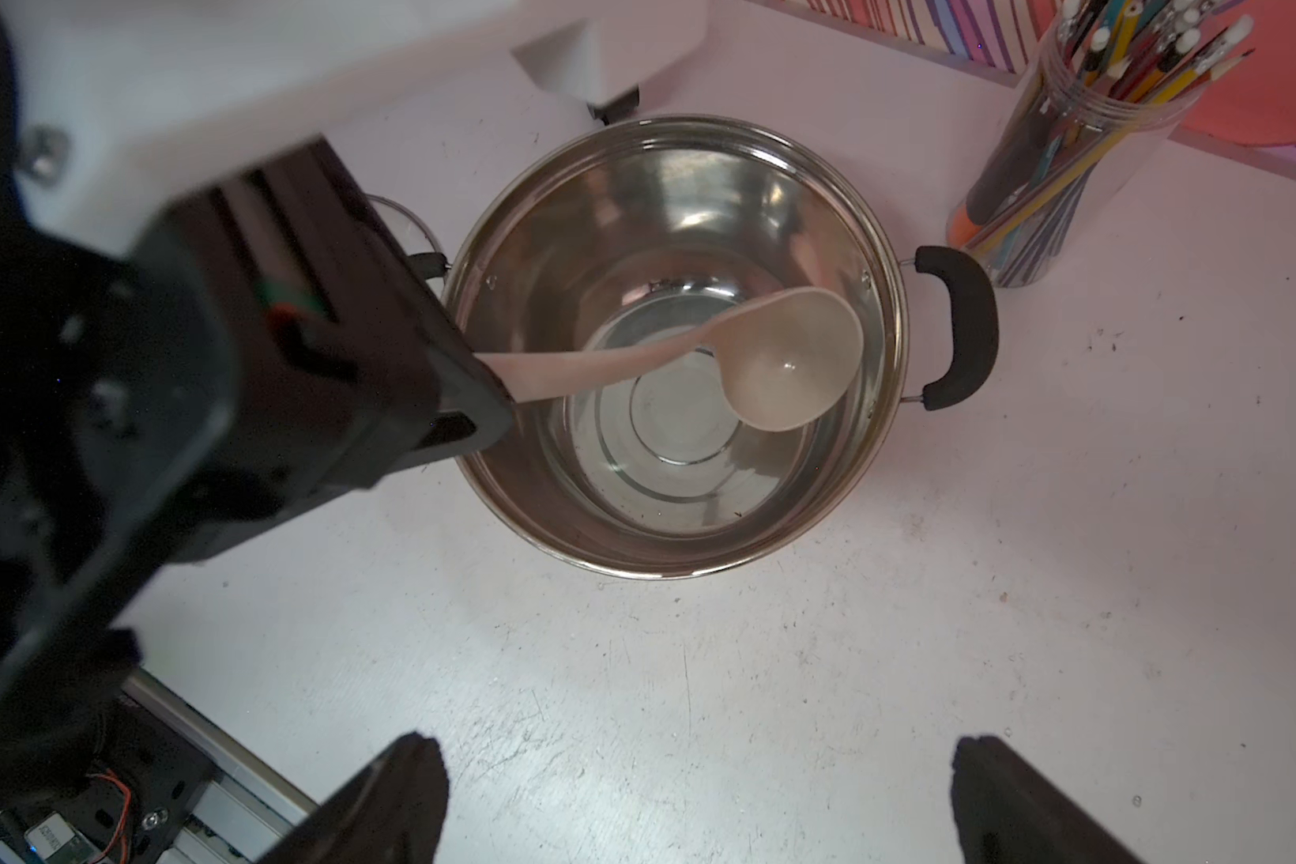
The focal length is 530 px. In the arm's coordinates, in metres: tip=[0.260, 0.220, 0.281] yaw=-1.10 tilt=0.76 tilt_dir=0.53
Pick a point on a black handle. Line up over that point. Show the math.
Black handle: pixel (973, 299)
Spot straight below the gripper: (733, 674)
Gap right in the picture ≈ 0.130 m
Gap up in the picture ≈ 0.181 m
Picture right, in the arm's axes = (cos(yaw), sin(yaw)) = (cos(-1.10), sin(-1.10)) = (0.454, -0.891)
Picture up, in the arm's axes = (-sin(yaw), cos(yaw)) = (0.891, 0.454)
Move = gap right · picture right + gap up · picture up = 0.130 · (0.454, -0.891) + 0.181 · (0.891, 0.454) = (0.220, -0.034) m
New position = tip + move = (0.260, 0.220) + (0.220, -0.034) = (0.480, 0.186) m
Distance to move = √(0.220² + (-0.034)²) = 0.223 m
Lined up before the move (within 0.02 m)? 0.223 ≥ 0.02, so no
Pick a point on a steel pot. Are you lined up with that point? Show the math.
Steel pot: pixel (672, 217)
Spot straight below the gripper: (733, 674)
Gap right in the picture ≈ -0.040 m
Gap up in the picture ≈ 0.291 m
Picture right, in the arm's axes = (cos(yaw), sin(yaw)) = (cos(-1.10), sin(-1.10)) = (0.454, -0.891)
Picture up, in the arm's axes = (-sin(yaw), cos(yaw)) = (0.891, 0.454)
Move = gap right · picture right + gap up · picture up = -0.040 · (0.454, -0.891) + 0.291 · (0.891, 0.454) = (0.241, 0.168) m
New position = tip + move = (0.260, 0.220) + (0.241, 0.168) = (0.501, 0.388) m
Distance to move = √(0.241² + 0.168²) = 0.294 m
Lined up (within 0.02 m)? 0.294 ≥ 0.02, so no
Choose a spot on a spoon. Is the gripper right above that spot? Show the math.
Spoon: pixel (789, 339)
Spot straight below the gripper: (733, 674)
Gap right in the picture ≈ 0.038 m
Gap up in the picture ≈ 0.188 m
Picture right, in the arm's axes = (cos(yaw), sin(yaw)) = (cos(-1.10), sin(-1.10)) = (0.454, -0.891)
Picture up, in the arm's axes = (-sin(yaw), cos(yaw)) = (0.891, 0.454)
Move = gap right · picture right + gap up · picture up = 0.038 · (0.454, -0.891) + 0.188 · (0.891, 0.454) = (0.185, 0.051) m
New position = tip + move = (0.260, 0.220) + (0.185, 0.051) = (0.445, 0.271) m
Distance to move = √(0.185² + 0.051²) = 0.192 m
Lined up (within 0.02 m)? 0.192 ≥ 0.02, so no
